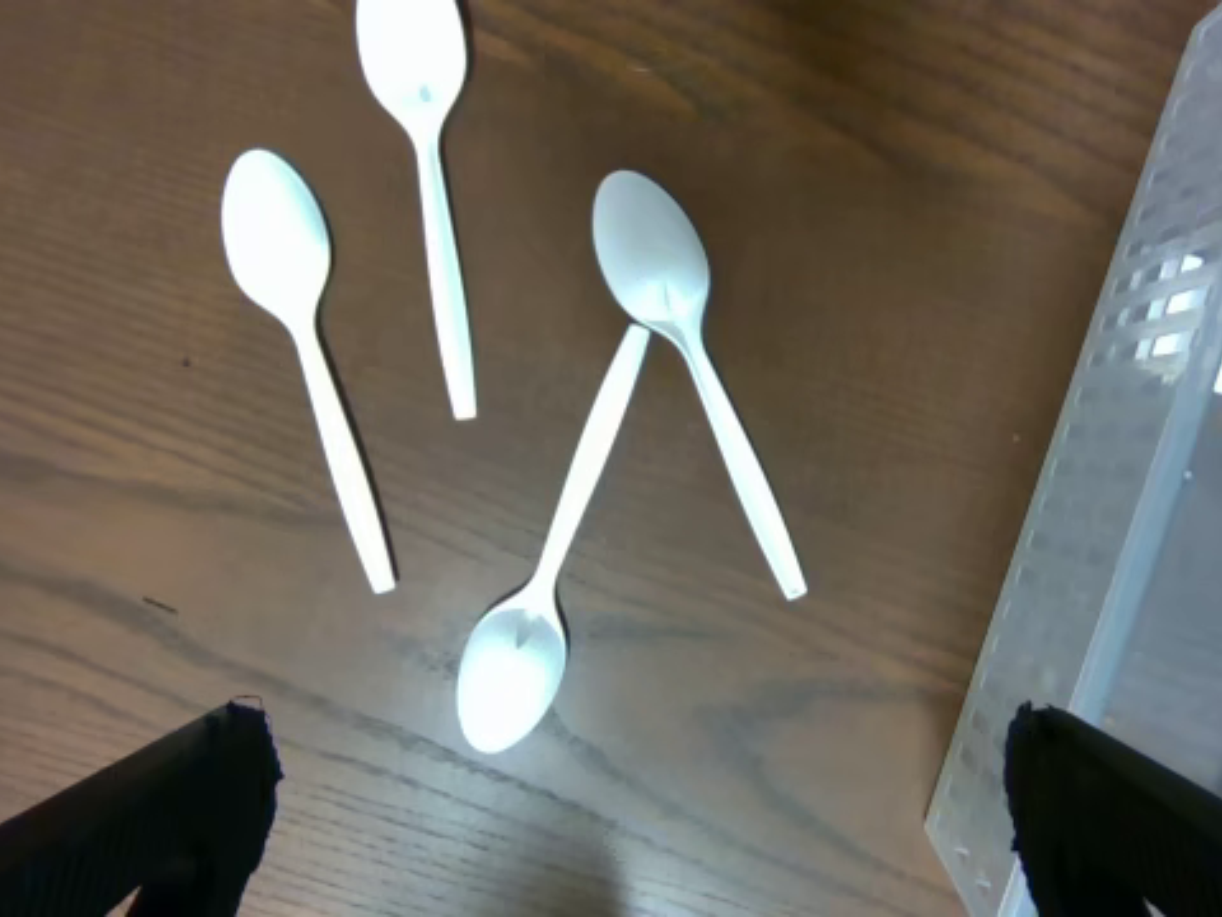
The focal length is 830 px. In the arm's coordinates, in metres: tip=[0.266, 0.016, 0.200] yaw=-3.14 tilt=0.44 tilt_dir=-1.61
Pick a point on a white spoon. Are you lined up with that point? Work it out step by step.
White spoon: at (645, 240)
Going straight down, the gripper lands at: (617, 543)
Error right in the image ≈ 0.009 m
Error up in the image ≈ 0.110 m
Image right, in the arm's axes = (cos(yaw), sin(yaw)) = (cos(-3.14), sin(-3.14)) = (-1.000, -0.002)
Image up, in the arm's axes = (-sin(yaw), cos(yaw)) = (0.002, -1.000)
Move = error right * image right + error up * image up = 0.009 * (-1.000, -0.002) + 0.110 * (0.002, -1.000) = (-0.009, -0.110) m
Target = tip + move = (0.266, 0.016) + (-0.009, -0.110) = (0.257, -0.094) m
Length of the move = sqrt((-0.009)^2 + (-0.110)^2) = 0.110 m
Lined up (within 0.02 m)? 0.110 >= 0.02, so no
